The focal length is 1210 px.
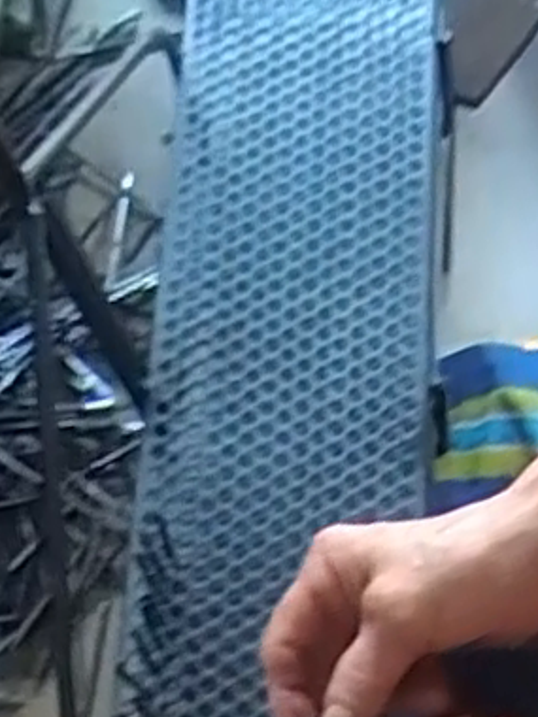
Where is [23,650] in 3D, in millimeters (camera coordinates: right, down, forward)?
(-132, 156, 650)

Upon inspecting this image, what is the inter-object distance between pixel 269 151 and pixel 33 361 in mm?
175

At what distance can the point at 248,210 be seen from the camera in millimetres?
665

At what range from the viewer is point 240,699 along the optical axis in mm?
539

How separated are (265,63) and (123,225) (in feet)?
0.428

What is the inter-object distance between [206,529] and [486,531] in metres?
0.176

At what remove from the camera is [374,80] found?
2.282 ft

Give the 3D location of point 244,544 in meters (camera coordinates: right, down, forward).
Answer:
(-0.012, 0.089, 0.577)

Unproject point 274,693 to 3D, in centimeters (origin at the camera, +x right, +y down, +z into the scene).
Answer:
(0.1, 13.0, 46.3)

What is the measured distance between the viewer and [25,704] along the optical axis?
0.640 meters

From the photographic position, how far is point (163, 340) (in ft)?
2.079

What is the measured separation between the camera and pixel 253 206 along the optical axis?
66.6 cm

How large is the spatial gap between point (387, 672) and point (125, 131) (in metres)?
0.447

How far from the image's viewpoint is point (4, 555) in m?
0.667

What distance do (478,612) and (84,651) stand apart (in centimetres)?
27.9

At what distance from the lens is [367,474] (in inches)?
22.98

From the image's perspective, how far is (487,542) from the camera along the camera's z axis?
0.441 m
